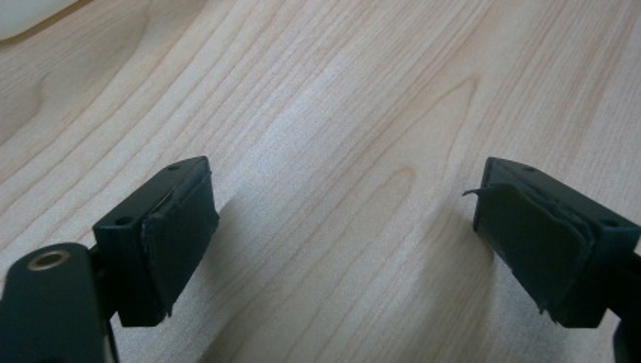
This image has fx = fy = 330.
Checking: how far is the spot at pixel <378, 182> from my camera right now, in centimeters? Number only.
10.7

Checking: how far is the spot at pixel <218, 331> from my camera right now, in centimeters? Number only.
8.8

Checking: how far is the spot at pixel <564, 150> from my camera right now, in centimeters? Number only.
11.2

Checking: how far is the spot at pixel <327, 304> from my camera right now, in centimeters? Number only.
9.1

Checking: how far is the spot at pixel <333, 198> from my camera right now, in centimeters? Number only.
10.4

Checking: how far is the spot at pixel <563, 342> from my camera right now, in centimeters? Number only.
8.7

